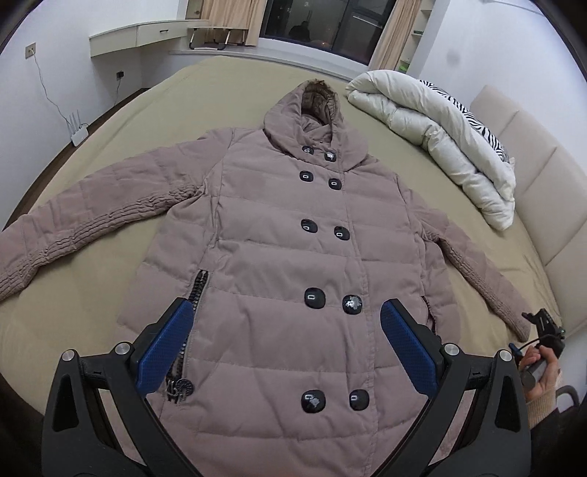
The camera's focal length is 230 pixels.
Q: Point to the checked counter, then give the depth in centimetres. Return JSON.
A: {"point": null, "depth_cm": null}
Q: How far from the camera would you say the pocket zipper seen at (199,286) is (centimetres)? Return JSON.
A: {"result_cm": 26.6}
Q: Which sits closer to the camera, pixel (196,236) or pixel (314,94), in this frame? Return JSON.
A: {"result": "pixel (196,236)"}
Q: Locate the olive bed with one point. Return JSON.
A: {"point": [153, 121]}
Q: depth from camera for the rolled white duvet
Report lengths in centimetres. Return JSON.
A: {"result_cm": 79.1}
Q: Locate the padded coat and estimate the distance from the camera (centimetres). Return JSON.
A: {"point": [294, 264], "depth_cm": 31.6}
